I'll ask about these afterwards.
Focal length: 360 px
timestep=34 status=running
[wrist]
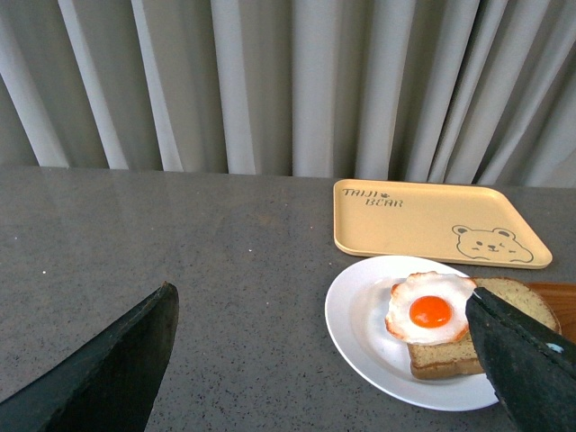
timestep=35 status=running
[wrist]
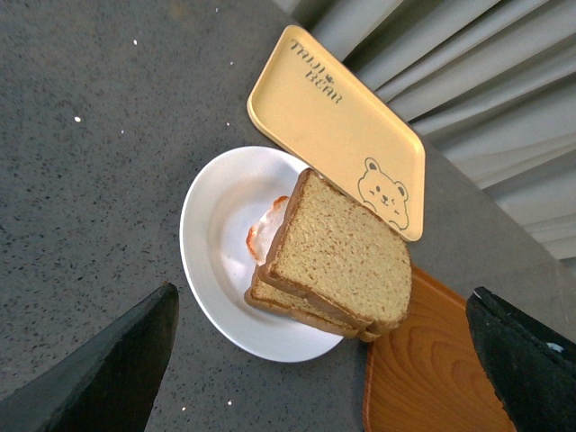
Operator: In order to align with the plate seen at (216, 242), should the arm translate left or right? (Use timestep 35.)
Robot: To line up with the plate seen at (216, 242), the gripper must shift left.
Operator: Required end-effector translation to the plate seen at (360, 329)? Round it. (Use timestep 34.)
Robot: Expressed in the hand's own frame, the displacement to the plate seen at (360, 329) is 3 in right, 9 in down and 8 in forward.
